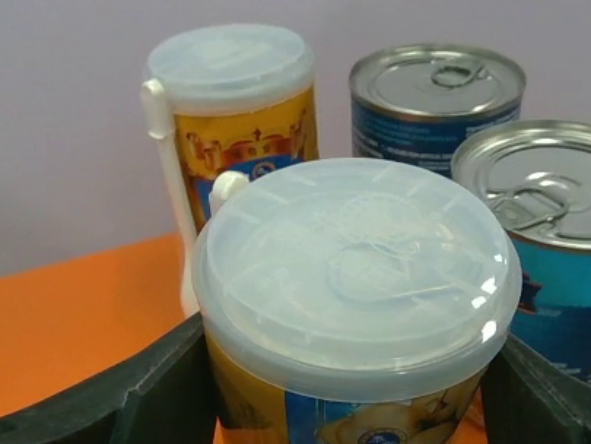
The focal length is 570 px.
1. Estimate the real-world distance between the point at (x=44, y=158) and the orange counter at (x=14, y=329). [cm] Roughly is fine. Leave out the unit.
25
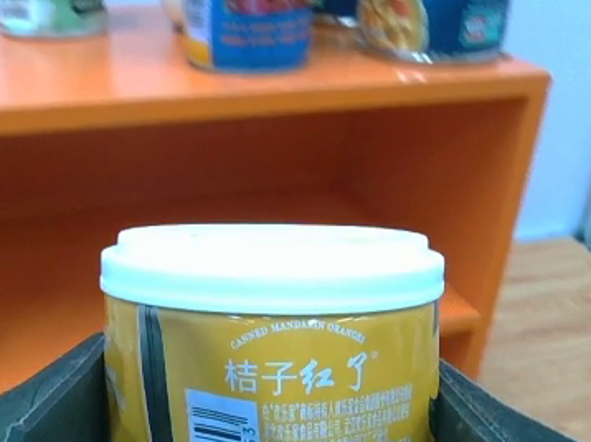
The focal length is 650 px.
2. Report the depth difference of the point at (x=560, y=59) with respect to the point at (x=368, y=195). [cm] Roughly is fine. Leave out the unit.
30
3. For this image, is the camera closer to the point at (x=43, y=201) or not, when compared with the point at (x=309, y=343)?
No.
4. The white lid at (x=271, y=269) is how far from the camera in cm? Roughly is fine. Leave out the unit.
10
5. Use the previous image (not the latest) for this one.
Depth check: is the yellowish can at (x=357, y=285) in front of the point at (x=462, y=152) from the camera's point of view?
Yes.
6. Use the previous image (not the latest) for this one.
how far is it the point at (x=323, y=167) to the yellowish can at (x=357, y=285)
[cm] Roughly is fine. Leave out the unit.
4
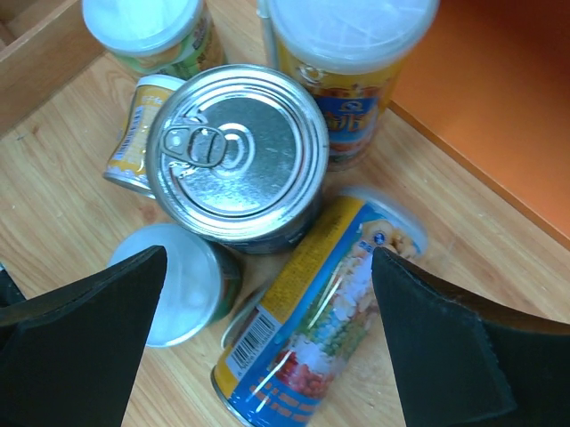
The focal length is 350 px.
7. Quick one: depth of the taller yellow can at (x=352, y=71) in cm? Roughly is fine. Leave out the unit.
13
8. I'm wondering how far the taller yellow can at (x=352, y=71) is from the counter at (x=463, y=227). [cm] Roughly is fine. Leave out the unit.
17
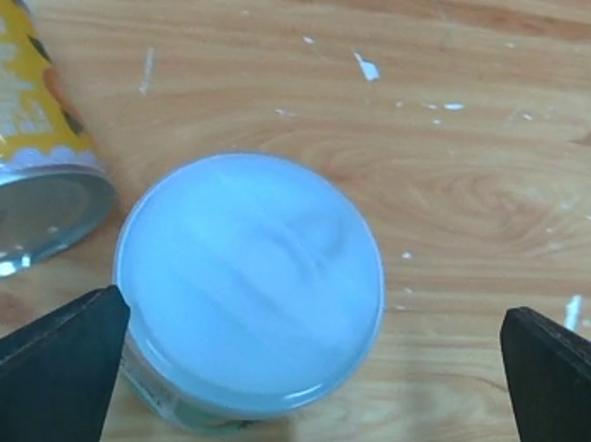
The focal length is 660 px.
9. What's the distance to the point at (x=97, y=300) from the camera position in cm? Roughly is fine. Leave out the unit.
14
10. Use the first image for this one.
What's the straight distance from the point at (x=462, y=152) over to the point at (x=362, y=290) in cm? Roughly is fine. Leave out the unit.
13
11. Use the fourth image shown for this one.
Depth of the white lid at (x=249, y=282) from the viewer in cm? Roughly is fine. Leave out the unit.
16
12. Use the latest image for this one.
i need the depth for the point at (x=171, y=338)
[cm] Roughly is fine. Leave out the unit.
15
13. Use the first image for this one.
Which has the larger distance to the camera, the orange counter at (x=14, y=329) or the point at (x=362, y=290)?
orange counter at (x=14, y=329)
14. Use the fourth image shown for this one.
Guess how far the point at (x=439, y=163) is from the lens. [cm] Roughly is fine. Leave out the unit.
28
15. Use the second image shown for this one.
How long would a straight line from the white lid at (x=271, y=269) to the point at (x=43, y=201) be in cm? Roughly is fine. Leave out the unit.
48
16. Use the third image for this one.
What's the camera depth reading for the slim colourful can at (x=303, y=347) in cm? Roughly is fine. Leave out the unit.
18
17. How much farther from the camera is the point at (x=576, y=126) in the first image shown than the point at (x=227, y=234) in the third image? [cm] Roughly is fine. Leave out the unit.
7
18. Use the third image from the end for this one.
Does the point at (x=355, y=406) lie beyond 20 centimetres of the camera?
No.
